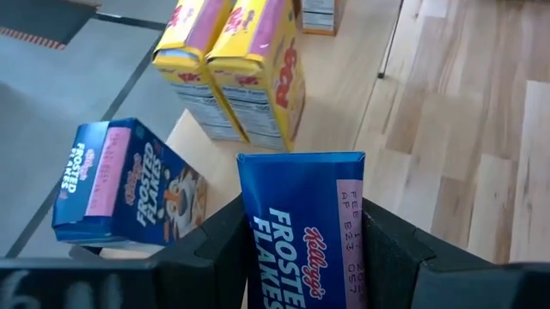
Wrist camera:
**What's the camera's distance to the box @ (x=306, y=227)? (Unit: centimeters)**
approx. 7.9 centimeters

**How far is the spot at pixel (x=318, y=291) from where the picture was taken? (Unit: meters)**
approx. 0.079 meters

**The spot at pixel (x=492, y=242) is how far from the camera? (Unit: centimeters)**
approx. 34.2 centimeters

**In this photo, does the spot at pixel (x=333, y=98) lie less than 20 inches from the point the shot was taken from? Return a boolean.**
true

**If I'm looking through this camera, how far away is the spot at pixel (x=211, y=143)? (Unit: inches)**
approx. 11.8 inches

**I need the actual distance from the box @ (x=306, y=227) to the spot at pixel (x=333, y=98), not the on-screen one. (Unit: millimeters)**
approx. 239 millimeters

